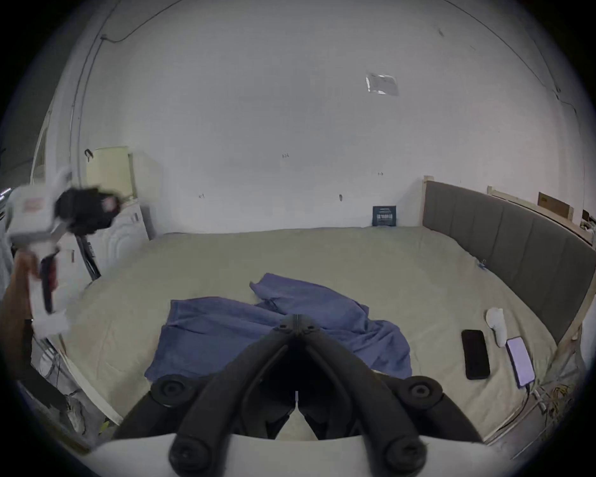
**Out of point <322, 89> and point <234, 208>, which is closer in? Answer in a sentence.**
The closer one is point <322, 89>.

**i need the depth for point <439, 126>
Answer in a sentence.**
I'd say 86.2 centimetres.

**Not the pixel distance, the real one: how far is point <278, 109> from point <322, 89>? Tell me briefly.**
31.3 centimetres

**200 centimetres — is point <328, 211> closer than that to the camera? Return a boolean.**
True

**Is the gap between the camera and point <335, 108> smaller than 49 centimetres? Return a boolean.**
False

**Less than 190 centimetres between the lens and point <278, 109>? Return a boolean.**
True

